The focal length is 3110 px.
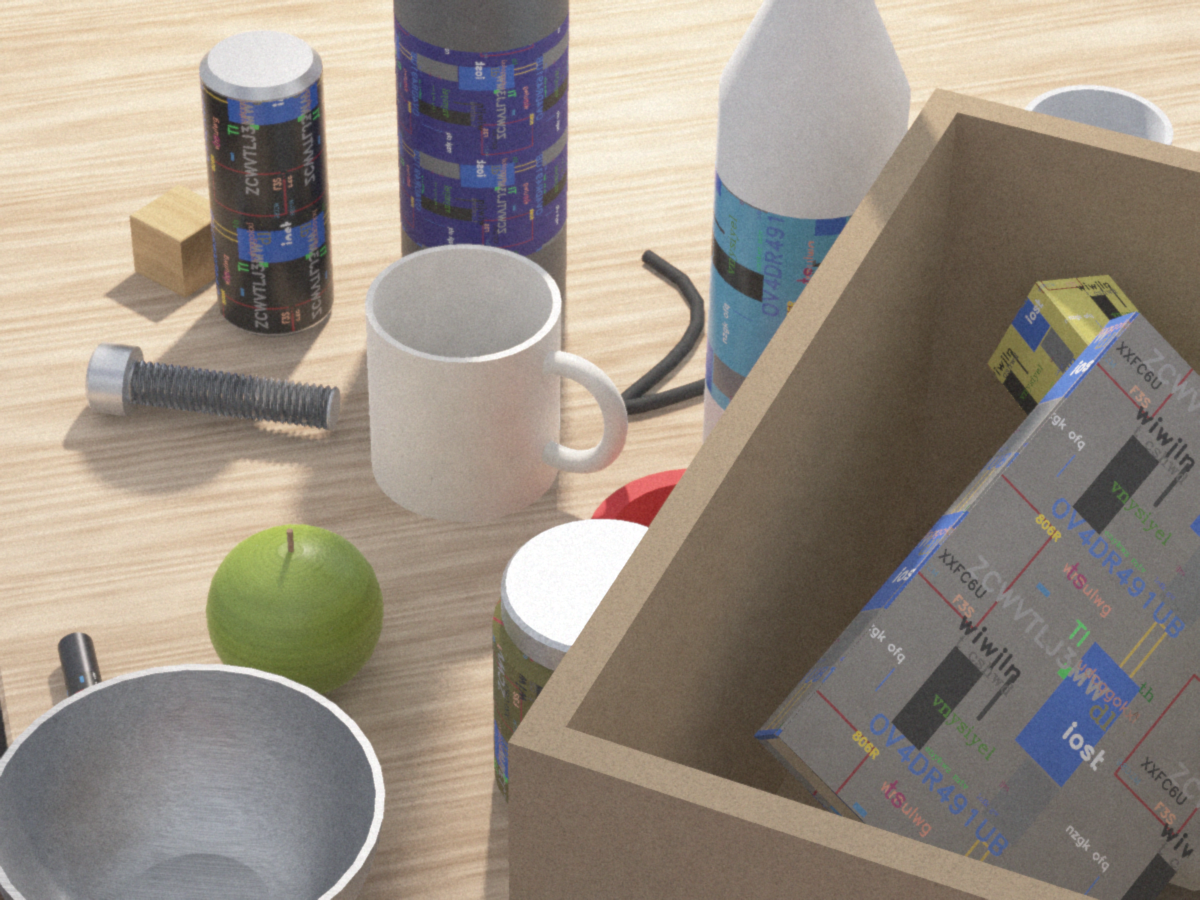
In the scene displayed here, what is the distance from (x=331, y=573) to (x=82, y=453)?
7.65 inches

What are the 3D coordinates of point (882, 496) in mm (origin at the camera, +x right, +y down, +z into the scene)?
(111, 18, 1216)

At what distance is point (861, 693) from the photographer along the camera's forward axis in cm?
102.3

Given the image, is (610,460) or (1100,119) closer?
(610,460)

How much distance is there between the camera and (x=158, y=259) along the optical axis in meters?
1.42

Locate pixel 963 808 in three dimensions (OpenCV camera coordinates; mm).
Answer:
(120, 119, 1029)

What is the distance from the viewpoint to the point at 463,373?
125.6 cm

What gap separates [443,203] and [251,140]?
0.09 meters

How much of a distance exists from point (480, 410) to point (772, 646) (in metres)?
0.21

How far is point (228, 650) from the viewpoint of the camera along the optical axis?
1.20 metres

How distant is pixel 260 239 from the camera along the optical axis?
136.3 centimetres

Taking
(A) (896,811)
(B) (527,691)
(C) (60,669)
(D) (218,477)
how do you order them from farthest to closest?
(D) (218,477) > (C) (60,669) > (B) (527,691) > (A) (896,811)

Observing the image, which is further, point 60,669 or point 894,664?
point 60,669

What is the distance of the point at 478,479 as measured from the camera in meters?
1.29

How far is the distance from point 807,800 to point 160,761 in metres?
0.24

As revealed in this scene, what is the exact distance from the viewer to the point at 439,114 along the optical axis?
133.6cm

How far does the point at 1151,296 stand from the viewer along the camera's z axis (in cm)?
116.8
